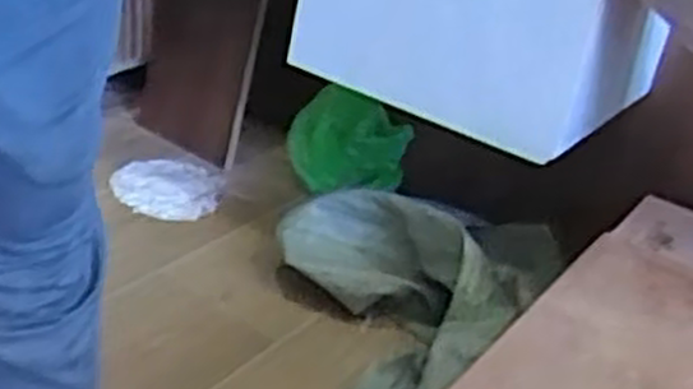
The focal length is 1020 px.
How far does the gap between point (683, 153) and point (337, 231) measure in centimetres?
46.2

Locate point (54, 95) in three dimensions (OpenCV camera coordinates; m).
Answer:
(-0.158, -0.054, 0.537)

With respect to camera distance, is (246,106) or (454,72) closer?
(454,72)

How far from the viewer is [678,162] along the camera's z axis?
4.627 feet

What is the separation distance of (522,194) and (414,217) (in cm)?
28.7

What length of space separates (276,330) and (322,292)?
0.09 m

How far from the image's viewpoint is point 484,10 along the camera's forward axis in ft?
3.99

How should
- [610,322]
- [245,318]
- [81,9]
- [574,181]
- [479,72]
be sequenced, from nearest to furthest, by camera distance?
[81,9], [610,322], [479,72], [245,318], [574,181]

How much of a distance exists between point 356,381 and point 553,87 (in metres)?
0.41

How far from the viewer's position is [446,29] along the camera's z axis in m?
1.24

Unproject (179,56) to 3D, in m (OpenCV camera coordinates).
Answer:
(-0.278, -0.230, 1.669)

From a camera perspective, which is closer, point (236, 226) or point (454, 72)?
point (454, 72)

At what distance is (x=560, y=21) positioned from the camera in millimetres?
1173

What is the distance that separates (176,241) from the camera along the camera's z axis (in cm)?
149.2

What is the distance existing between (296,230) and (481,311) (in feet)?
0.90

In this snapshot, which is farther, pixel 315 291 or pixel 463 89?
pixel 315 291

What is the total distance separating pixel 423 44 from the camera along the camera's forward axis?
1259 mm

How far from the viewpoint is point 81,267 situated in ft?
2.11

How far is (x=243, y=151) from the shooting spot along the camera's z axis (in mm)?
1642

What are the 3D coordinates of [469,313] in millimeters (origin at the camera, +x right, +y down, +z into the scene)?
(146, 143, 1252)

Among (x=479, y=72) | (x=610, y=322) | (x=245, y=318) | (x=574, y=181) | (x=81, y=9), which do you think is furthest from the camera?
(x=574, y=181)

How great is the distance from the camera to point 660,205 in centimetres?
132.7

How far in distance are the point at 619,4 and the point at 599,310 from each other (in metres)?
0.36
